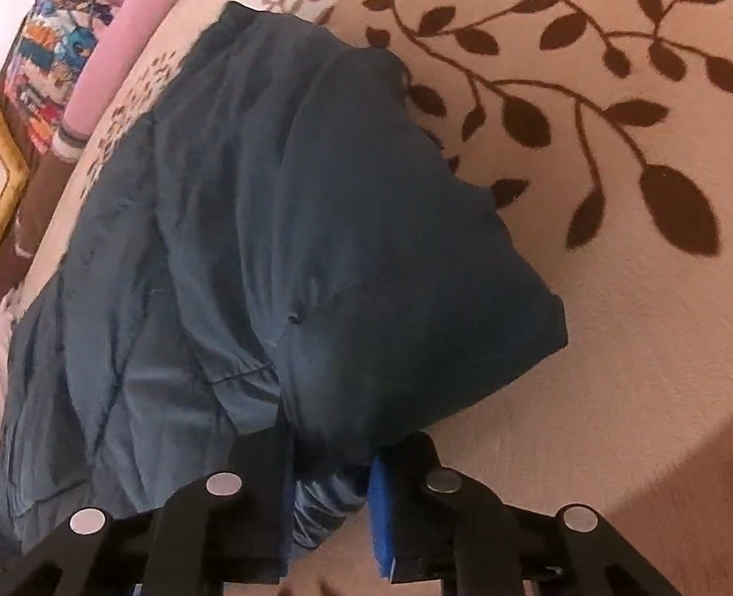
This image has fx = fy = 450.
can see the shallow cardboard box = False.
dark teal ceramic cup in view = False.
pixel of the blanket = (697, 322)
